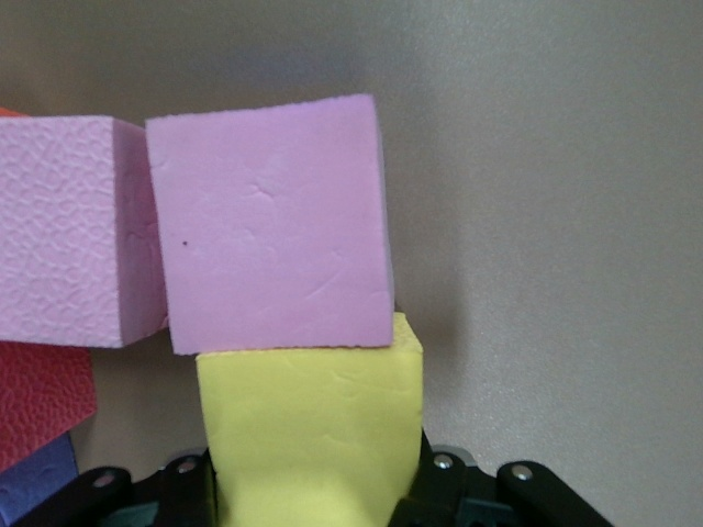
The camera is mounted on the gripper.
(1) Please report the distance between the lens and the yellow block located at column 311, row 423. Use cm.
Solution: about 11.2 cm
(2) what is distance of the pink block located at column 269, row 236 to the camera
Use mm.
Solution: about 108 mm
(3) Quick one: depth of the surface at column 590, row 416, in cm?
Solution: about 16.5 cm
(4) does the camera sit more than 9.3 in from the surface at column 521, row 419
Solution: no
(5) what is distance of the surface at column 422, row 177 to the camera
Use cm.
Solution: about 16.3 cm
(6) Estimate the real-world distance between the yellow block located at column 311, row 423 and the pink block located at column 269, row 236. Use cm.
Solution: about 5.0 cm
